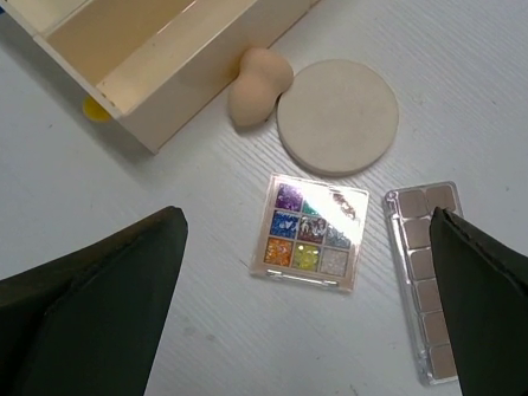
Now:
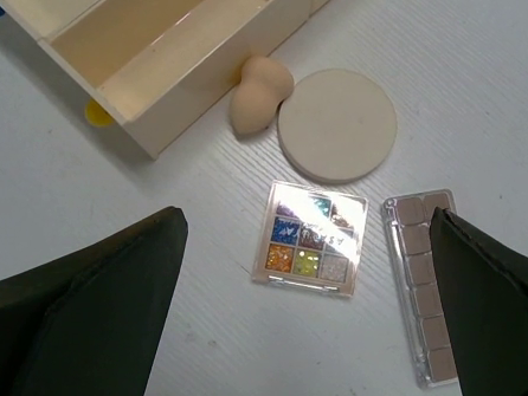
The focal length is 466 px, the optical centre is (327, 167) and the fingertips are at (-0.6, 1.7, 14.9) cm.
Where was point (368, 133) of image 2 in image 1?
[369, 124]
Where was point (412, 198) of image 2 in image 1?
[414, 190]
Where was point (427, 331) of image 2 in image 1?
[430, 327]
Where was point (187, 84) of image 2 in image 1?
[185, 78]
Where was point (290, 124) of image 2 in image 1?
[289, 116]
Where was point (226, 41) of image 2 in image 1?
[222, 32]
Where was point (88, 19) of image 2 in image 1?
[82, 13]
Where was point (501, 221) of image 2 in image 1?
[508, 214]
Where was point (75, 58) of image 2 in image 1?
[71, 53]
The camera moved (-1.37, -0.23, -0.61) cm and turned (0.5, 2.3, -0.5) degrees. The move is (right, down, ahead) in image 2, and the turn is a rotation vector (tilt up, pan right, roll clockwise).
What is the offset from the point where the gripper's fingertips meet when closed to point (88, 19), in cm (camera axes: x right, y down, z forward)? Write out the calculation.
Match in image 1: (82, 13)
Lens distortion: small
Corrected for the turn = (82, 13) rotated by (-0.5, -2.3, 0.5) degrees = (60, 12)
Shift in x = 60 − 88 = -28 px
Pixels from centre = 60 − 327 = -267 px
Depth = (focal length × move right − pixels from centre × move ahead) ÷ shift = (466 × (-1.37) − (-267) × (-0.61)) ÷ (-28) = (-638.42 − 162.87) ÷ (-28) = -801.29 ÷ (-28) = 28.6 cm
Right of the camera ≈ -14.9 cm
Down from the camera ≈ -9.2 cm
Offset = (right, down, depth) − fingertips = (-14.9, -9.2, 28.6) − (-0.6, 1.7, 14.9) = (-14.3, -10.9, 13.7) cm
Would the fingertips close on that exact spot? no
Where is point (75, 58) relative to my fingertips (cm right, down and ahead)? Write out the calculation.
Match in image 1: (71, 53)
Lens distortion: small
Corrected for the turn = (71, 53) rotated by (-0.5, -2.3, 0.5) degrees = (48, 52)
Shift in x = 48 − 75 = -27 px
Pixels from centre = 48 − 327 = -279 px
Depth = (focal length × move right − pixels from centre × move ahead) ÷ shift = (466 × (-1.37) − (-279) × (-0.61)) ÷ (-27) = (-638.42 − 170.19) ÷ (-27) = -808.61 ÷ (-27) = 29.9 cm
Right of the camera ≈ -16.4 cm
Down from the camera ≈ -7.1 cm
Offset = (right, down, depth) − fingertips = (-16.4, -7.1, 29.9) − (-0.6, 1.7, 14.9) = (-15.8, -8.8, 15.0) cm
Would the fingertips close on that exact spot? no
